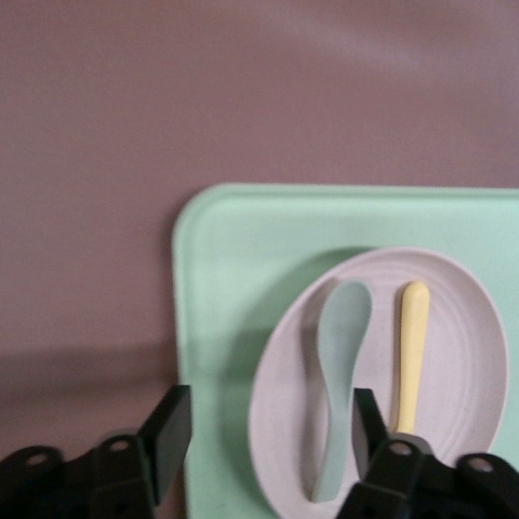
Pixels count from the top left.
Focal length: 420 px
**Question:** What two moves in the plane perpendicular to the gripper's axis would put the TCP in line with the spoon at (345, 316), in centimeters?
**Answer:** 3.9 to the right and 2.4 up

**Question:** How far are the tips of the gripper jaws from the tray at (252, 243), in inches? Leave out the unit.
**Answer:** 4.4

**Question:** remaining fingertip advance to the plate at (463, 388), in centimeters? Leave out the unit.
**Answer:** 14.1

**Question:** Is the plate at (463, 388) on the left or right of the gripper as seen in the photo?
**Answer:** right

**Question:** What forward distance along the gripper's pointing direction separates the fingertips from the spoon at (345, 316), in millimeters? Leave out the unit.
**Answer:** 88

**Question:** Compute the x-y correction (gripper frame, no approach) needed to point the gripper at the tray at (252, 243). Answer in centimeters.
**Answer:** 1.6 to the left and 6.7 up

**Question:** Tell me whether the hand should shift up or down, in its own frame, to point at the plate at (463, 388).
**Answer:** down

